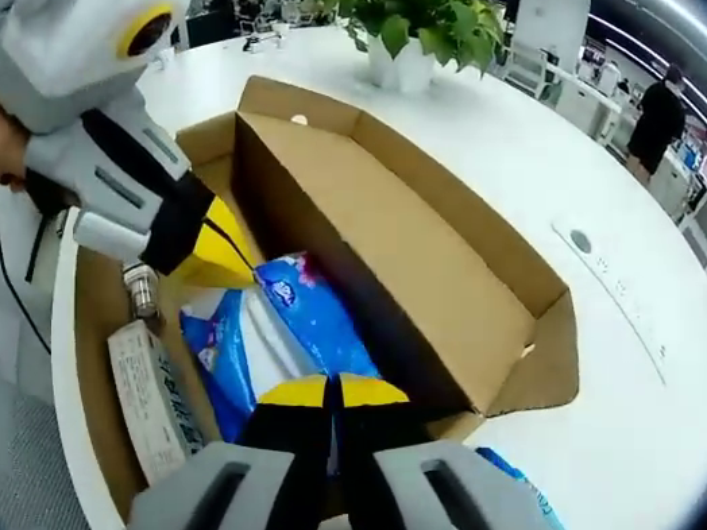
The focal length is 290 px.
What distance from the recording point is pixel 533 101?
25.30 inches

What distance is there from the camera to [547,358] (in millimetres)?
112

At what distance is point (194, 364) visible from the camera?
0.171 metres

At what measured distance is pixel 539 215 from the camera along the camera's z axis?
0.304 m

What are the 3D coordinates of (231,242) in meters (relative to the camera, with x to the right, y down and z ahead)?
(-0.063, -0.012, 0.138)

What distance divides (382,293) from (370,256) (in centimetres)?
2.0

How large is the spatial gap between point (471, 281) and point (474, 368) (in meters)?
0.086

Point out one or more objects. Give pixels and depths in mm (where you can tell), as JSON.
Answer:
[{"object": "open brown cardboard shoe box", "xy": [440, 269], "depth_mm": 171}, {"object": "small white carton", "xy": [150, 397], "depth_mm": 102}, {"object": "potted plant", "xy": [420, 6]}]

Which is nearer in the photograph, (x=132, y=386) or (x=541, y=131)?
(x=132, y=386)

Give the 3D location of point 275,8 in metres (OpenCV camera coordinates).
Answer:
(-1.436, -5.089, 3.751)

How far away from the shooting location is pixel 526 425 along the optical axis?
16.1cm

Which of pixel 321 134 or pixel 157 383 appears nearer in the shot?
pixel 157 383

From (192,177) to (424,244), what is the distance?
148 mm

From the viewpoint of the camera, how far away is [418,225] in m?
0.210

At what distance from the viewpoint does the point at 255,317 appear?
0.143 m

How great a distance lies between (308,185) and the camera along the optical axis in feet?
0.543

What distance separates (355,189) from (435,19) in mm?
412

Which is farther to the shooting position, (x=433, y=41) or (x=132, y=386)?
(x=433, y=41)
